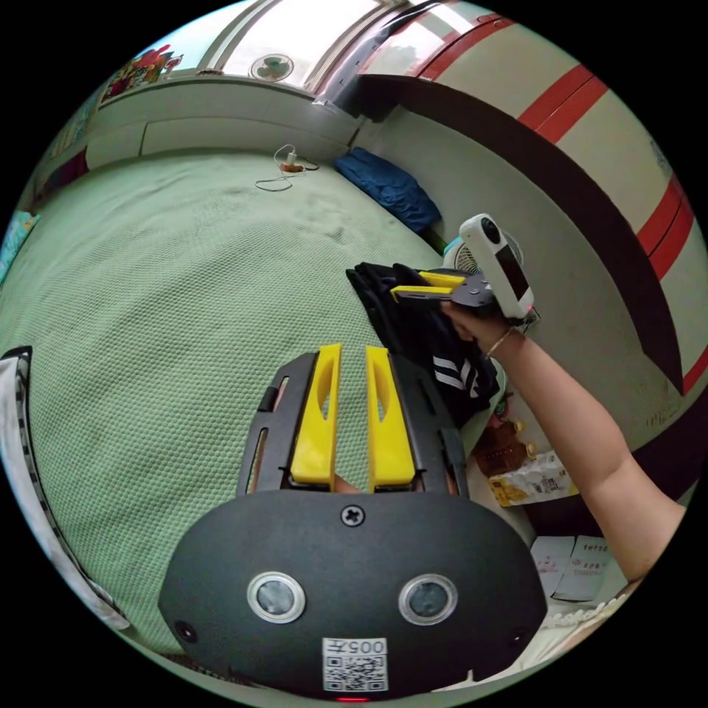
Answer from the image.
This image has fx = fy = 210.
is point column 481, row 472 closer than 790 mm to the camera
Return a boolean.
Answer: False
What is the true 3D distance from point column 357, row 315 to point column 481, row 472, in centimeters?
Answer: The distance is about 138 cm.
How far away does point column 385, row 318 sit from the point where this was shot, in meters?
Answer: Approximately 0.38 m.
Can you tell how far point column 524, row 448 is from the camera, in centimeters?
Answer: Depth: 91 cm.
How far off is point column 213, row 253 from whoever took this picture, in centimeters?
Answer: Estimated at 30 cm.
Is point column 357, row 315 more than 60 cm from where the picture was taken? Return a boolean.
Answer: False
